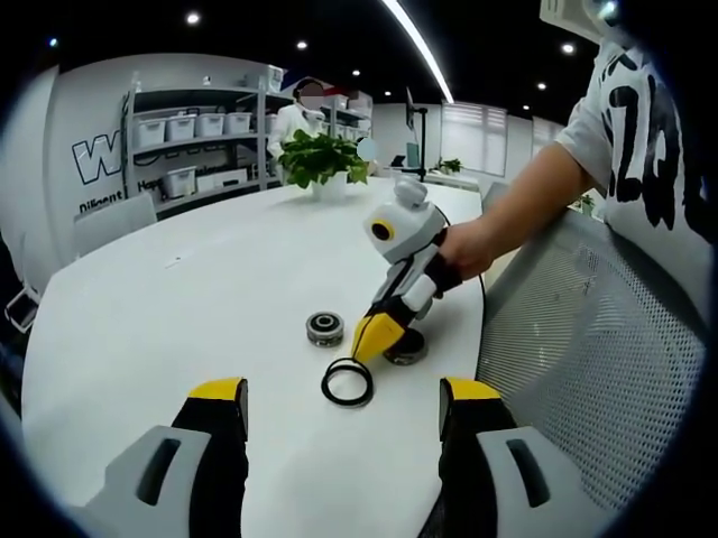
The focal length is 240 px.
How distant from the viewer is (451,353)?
23.6 cm

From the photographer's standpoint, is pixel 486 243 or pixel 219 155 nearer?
pixel 486 243

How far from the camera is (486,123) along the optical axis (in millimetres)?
3919

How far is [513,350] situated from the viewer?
22.0cm

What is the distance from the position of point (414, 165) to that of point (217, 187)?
198.5 cm

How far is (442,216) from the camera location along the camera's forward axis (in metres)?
0.247

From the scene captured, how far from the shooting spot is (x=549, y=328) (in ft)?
0.603

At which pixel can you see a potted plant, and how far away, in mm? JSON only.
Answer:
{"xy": [320, 157], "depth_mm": 810}

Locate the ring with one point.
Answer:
(346, 382)

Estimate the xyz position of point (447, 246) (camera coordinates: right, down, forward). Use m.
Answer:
(0.103, -0.029, 0.242)

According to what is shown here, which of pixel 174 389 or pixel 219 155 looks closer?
pixel 174 389

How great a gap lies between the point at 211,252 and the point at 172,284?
0.139m

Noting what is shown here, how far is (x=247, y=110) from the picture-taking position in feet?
7.307

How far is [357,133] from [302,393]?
4.589 meters

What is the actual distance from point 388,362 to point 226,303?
23.6 centimetres

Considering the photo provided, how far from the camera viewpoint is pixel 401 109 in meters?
4.538

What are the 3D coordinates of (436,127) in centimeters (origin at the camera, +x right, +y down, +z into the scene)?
(200.3, -343.3, 456.4)

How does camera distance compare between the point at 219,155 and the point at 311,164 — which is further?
the point at 219,155

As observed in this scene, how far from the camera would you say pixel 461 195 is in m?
1.318
